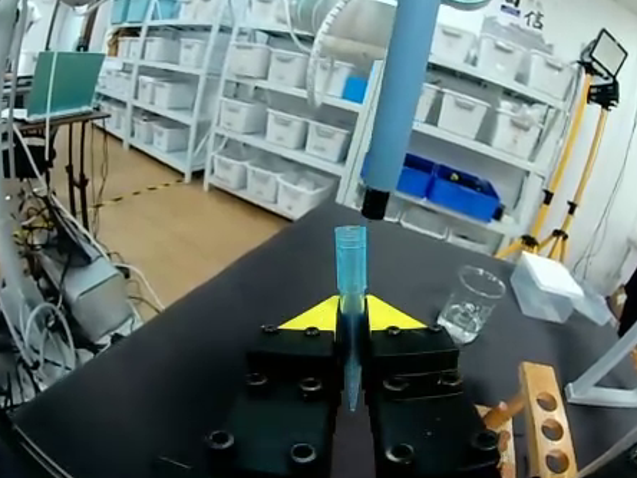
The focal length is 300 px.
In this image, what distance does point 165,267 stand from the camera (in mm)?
1450

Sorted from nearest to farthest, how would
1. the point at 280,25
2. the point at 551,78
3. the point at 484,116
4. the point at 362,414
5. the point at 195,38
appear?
the point at 362,414
the point at 551,78
the point at 484,116
the point at 280,25
the point at 195,38

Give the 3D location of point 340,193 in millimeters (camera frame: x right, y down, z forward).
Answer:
(143, -298, 1949)

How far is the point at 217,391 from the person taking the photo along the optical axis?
0.230 m

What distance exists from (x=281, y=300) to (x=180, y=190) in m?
2.237

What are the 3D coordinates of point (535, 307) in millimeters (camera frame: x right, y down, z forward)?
(348, 130, 398)

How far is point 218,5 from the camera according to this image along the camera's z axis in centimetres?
177.4

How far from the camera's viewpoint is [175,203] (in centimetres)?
207.5

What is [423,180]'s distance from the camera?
1636 millimetres

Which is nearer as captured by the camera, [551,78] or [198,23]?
[551,78]

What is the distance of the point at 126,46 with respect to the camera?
2418mm

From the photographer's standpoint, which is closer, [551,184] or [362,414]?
[362,414]

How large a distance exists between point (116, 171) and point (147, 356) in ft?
8.886

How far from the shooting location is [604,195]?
1550 mm

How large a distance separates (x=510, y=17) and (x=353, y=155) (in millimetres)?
1621

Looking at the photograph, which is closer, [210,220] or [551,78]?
[551,78]

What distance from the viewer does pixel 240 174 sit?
7.165ft

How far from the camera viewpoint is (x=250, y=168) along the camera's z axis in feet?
6.947

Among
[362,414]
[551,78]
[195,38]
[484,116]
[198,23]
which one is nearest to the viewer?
[362,414]

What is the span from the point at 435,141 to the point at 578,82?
1.160 metres

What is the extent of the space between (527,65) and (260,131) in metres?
1.939

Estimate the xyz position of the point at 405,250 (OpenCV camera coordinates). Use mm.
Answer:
(162, 24, 556)

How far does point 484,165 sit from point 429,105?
2.453ft
